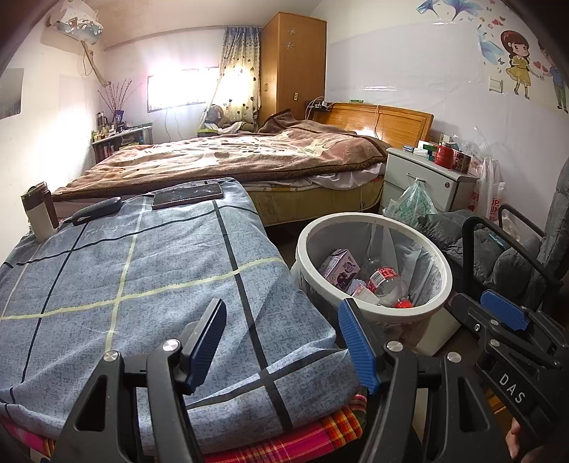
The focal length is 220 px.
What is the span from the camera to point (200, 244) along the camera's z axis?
299mm

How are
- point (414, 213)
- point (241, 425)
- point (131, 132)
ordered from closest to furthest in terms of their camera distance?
point (241, 425) → point (414, 213) → point (131, 132)

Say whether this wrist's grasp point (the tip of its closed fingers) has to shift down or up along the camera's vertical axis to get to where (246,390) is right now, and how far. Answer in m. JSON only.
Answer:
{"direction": "down", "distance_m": 0.059}

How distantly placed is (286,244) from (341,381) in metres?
1.058

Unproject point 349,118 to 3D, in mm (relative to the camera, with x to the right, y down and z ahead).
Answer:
(575, -1079, 1573)

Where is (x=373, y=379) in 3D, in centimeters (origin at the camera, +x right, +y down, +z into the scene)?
(3.3, 4.7, 6.2)

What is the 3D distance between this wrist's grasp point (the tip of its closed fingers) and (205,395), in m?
0.097

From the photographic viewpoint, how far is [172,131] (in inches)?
90.26

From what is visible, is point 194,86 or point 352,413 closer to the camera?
point 352,413

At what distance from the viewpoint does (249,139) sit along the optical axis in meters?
1.648

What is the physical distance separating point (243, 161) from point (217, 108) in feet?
6.245

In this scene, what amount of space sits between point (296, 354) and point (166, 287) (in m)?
0.169

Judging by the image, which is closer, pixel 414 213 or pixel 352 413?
pixel 352 413

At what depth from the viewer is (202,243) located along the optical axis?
0.980 ft

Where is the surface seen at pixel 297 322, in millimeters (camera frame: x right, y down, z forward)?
(15, 72, 198)

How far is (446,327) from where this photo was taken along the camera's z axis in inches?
28.15

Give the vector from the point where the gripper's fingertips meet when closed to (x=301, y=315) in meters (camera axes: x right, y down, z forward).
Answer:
(0.019, 0.032, 0.075)

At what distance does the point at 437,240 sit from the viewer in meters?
0.488

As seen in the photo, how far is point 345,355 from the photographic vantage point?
14.3cm

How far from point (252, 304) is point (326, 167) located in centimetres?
83.0

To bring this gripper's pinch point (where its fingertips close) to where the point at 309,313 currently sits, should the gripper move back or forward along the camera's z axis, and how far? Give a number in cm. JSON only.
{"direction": "forward", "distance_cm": 8.2}

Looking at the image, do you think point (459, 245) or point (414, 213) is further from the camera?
point (414, 213)

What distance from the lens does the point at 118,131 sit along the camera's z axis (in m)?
1.779

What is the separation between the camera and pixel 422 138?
97.9 cm

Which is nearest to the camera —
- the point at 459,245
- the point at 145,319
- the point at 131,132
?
the point at 145,319

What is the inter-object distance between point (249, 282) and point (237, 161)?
0.866 m

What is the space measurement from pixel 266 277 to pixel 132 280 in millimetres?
173
